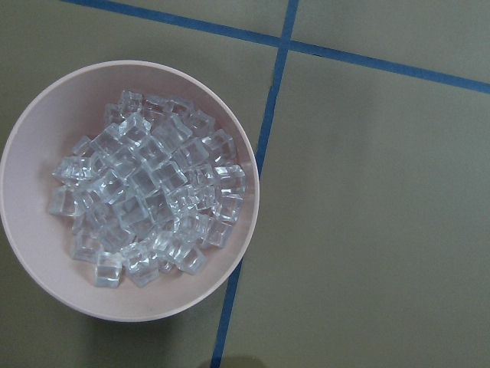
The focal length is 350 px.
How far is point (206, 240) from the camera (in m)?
0.321
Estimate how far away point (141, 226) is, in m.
0.315
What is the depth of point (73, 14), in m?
0.362
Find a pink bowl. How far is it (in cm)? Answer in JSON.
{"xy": [66, 111], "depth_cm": 29.9}
